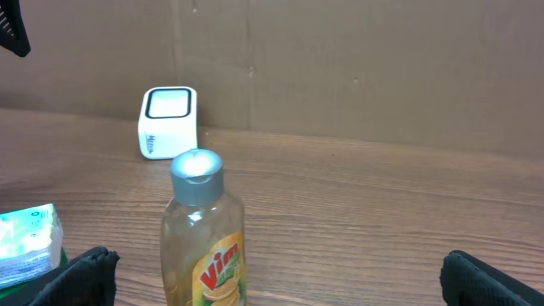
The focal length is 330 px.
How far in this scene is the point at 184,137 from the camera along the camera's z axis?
52.6cm

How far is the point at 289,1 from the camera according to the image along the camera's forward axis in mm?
538

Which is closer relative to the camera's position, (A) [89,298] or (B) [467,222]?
(A) [89,298]

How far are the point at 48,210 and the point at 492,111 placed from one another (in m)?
0.634

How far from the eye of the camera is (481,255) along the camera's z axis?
348 millimetres

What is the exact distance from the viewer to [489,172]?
510 millimetres

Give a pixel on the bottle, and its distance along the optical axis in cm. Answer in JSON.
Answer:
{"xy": [204, 243], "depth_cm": 20.3}

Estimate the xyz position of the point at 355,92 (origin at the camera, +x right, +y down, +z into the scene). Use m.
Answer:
(0.151, -0.110, 0.581)

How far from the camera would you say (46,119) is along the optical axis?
69.3 centimetres

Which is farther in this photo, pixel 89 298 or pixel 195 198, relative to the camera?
pixel 195 198

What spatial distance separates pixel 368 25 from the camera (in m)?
0.528

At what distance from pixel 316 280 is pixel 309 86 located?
1.218 feet

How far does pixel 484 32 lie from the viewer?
495mm

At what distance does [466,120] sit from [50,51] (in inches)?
32.51

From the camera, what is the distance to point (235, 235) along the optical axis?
0.711 feet

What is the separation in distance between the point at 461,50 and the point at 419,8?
0.099 meters

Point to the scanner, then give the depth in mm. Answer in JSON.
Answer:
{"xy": [169, 121], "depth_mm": 524}

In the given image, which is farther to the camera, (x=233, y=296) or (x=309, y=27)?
(x=309, y=27)

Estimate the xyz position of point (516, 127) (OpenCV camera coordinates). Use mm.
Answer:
(430, -45, 547)

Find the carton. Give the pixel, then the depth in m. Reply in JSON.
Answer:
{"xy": [14, 250], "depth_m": 0.206}

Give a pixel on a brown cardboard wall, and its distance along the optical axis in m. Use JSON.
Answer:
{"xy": [390, 49], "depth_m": 0.537}
